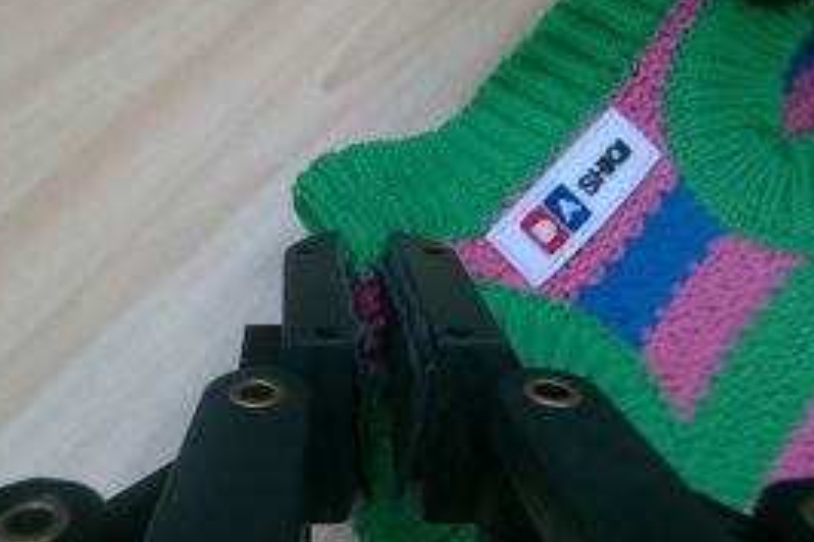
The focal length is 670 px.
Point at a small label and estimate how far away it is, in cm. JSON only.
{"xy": [555, 215], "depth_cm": 14.1}
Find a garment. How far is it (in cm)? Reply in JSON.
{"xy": [754, 304], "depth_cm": 12.8}
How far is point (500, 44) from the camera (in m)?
0.180
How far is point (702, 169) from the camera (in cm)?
14.0
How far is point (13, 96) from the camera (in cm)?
19.1
